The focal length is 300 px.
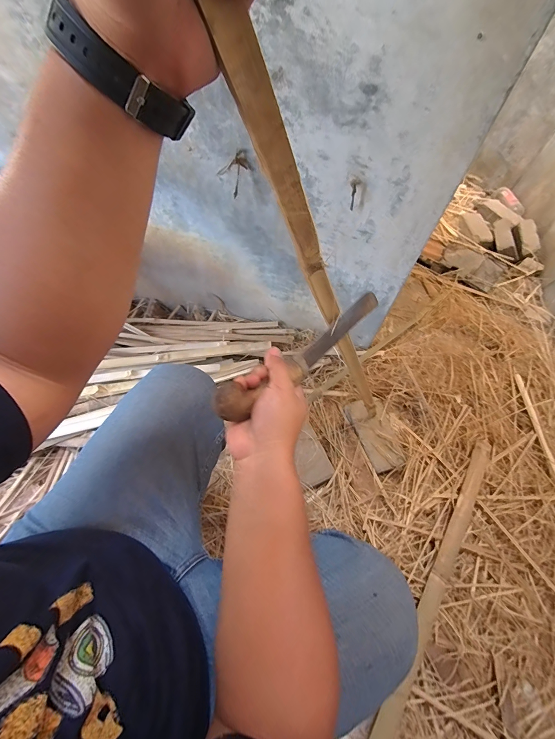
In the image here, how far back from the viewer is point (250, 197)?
2.281ft

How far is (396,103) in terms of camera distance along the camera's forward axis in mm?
486

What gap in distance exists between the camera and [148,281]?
1.023 meters

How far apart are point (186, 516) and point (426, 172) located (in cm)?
71.7

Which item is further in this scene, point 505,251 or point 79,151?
point 505,251

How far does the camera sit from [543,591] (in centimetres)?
67.8

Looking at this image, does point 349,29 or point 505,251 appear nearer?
point 349,29

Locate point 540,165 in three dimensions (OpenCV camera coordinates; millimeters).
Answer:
(1244, -966, 1423)

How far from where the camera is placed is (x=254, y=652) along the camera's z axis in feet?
0.803

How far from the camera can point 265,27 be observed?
458 millimetres

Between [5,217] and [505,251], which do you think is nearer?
[5,217]

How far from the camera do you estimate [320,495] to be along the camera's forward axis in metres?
0.783

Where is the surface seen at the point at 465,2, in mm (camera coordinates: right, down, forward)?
(241, -471, 385)

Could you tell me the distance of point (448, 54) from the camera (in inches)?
16.84

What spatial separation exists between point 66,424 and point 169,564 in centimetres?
57.7

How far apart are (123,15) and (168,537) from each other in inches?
19.11

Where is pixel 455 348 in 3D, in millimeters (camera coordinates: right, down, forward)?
(601, -72, 1014)

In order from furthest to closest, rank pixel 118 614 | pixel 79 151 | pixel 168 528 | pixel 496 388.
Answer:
pixel 496 388
pixel 168 528
pixel 118 614
pixel 79 151

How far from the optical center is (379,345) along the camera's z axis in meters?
1.000

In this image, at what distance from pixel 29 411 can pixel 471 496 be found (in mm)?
879

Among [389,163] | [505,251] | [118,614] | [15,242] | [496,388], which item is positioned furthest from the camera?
[505,251]

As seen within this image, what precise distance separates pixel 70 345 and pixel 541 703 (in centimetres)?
102.3
